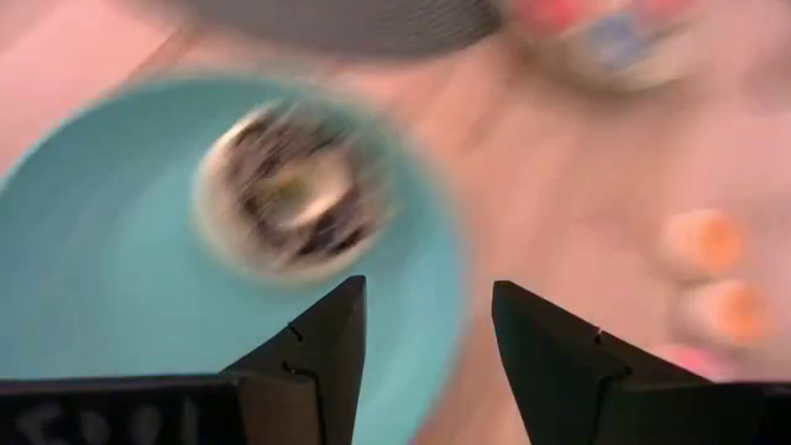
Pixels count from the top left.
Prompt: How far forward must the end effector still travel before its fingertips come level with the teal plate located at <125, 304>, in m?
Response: Close to 0.038 metres.

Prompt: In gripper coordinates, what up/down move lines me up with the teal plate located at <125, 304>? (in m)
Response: Go 0.026 metres down.

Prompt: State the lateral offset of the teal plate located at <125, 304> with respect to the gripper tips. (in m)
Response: Maybe 0.116 metres to the left.

